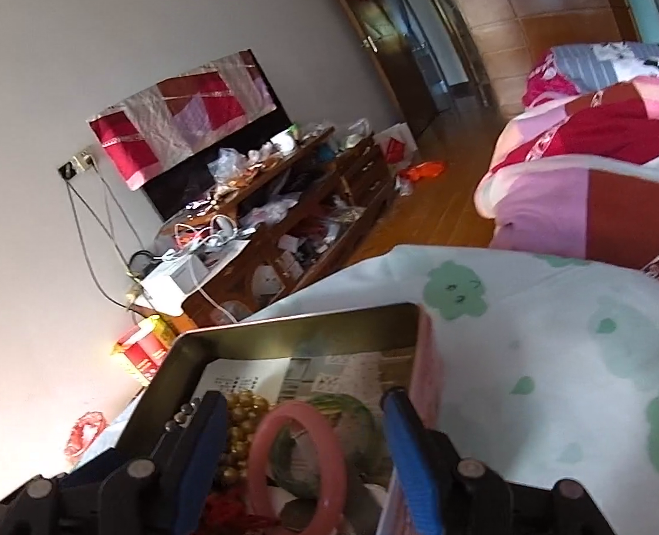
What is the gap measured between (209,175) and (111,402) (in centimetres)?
107.1

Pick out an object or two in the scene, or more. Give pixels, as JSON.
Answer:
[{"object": "pink bangle", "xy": [297, 473]}]

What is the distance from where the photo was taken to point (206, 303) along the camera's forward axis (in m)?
1.10

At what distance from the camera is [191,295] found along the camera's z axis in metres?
1.04

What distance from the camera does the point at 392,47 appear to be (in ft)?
9.39

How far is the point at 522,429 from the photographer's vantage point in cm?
14.5

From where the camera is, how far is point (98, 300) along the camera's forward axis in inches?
48.29

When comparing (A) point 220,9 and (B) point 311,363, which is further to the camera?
(A) point 220,9

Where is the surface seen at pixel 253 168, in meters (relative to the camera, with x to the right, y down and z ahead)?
(-0.290, -0.390, 1.347)

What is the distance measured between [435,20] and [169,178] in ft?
11.01

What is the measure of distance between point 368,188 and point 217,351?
1.66 meters

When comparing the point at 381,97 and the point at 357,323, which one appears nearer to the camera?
the point at 357,323

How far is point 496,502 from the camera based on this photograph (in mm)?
59

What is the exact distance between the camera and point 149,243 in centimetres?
138.7

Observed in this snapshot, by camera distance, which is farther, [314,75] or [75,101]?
[314,75]

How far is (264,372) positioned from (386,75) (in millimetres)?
3037

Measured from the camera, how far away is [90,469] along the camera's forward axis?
162mm

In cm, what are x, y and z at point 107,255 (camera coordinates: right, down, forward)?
(-89.1, -7.0, 125.8)
